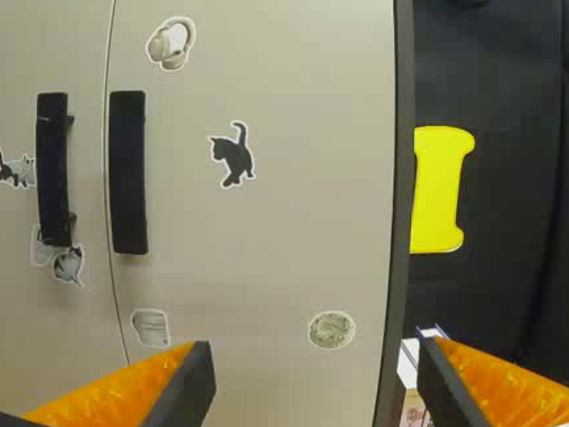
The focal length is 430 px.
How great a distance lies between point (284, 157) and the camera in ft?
1.107

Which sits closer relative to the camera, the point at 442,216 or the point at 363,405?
the point at 363,405

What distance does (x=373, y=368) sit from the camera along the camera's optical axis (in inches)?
15.02

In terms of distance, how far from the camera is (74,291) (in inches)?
14.53

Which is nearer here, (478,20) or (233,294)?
(233,294)

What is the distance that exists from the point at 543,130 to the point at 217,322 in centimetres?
83.3

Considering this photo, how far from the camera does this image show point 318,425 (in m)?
0.400

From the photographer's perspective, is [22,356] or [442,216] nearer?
[22,356]

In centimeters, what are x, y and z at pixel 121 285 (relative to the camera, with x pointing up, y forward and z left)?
(-8.0, 36.6, 15.1)

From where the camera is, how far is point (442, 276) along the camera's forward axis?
2.928ft

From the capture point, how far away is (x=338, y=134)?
33.2 centimetres

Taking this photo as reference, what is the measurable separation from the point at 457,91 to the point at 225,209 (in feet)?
2.194

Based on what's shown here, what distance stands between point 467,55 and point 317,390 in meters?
0.781

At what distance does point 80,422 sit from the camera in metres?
0.092

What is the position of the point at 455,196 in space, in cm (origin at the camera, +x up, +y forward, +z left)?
(3.4, 84.2, -36.3)

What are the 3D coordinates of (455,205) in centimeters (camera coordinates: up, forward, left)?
(1.2, 84.7, -36.4)

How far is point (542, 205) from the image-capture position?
2.745 feet

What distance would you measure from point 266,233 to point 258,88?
136mm

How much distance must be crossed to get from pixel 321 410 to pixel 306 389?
0.038 meters

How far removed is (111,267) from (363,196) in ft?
0.778

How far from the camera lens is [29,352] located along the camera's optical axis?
391mm
